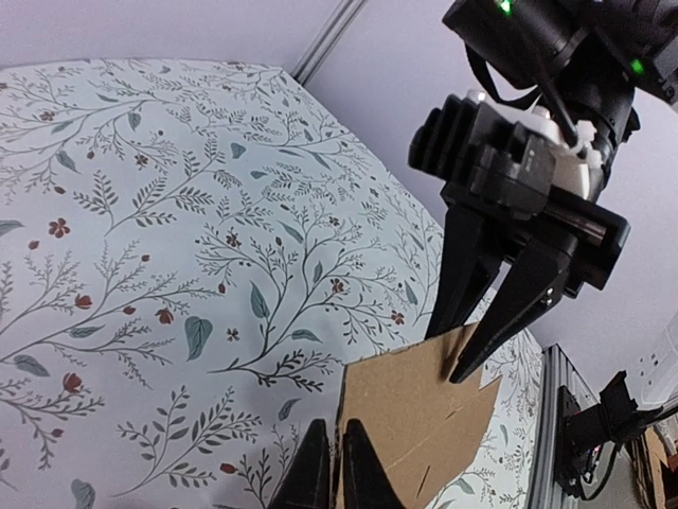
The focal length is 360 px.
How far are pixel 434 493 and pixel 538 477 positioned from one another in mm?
214

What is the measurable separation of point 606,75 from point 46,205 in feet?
1.21

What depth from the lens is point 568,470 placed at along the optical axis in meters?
0.35

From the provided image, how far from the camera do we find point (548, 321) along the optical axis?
1.962 ft

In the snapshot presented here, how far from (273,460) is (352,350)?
0.403ft

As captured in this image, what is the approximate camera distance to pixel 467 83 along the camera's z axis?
0.54m

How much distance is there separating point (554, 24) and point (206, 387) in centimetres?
28.5

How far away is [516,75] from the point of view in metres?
0.16

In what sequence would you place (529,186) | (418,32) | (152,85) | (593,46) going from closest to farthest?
(529,186)
(593,46)
(152,85)
(418,32)

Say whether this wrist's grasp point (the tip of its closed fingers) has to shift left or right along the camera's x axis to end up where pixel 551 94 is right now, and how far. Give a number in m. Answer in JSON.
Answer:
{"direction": "right", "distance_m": 0.063}

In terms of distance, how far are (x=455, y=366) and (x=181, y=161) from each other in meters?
0.29

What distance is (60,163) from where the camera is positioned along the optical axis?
22.8 centimetres

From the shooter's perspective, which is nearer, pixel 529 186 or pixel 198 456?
pixel 529 186

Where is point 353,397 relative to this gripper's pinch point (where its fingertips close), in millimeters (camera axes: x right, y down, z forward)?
(5, -6, 15)

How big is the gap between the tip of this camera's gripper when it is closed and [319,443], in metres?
0.02

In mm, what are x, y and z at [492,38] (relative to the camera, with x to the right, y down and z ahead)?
(78, -104, 148)

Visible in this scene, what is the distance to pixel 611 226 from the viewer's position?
0.401ft

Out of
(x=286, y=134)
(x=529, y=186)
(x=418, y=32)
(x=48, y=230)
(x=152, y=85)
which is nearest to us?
(x=529, y=186)

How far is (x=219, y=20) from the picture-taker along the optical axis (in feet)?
1.40

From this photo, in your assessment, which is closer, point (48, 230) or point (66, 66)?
point (48, 230)

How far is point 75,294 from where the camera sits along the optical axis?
0.608ft

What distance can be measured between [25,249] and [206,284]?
0.442ft

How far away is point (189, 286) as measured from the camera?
9.59 inches

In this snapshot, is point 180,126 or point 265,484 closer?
point 265,484

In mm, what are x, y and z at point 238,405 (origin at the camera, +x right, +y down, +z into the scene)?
(-62, 100, 211)

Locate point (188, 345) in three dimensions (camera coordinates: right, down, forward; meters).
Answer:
(-0.096, 0.063, 0.216)

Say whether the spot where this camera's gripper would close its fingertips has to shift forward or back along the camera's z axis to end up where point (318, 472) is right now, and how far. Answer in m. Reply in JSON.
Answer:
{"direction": "back", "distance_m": 0.026}
